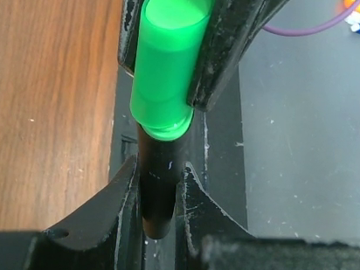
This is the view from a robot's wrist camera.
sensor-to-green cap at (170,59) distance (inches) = 3
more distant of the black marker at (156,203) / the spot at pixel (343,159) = spot at pixel (343,159)
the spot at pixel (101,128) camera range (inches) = 12
